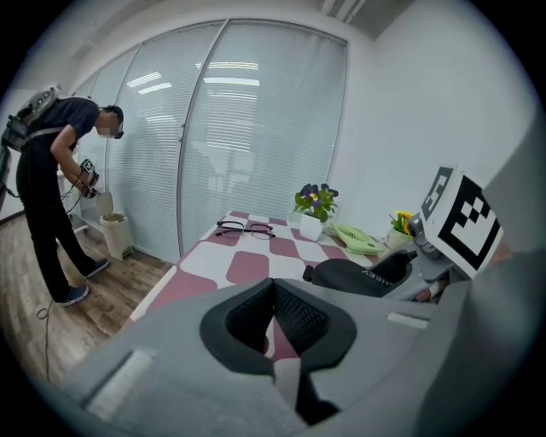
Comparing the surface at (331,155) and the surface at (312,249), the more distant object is the surface at (331,155).
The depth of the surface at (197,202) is 85.8 cm.
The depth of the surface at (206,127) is 70.8 cm.
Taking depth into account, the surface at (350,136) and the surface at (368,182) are 35.0 cm apart.
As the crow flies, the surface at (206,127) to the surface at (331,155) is 87.6 cm.
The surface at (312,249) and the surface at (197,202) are 87.5 cm apart.
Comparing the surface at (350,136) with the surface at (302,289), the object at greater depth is the surface at (350,136).
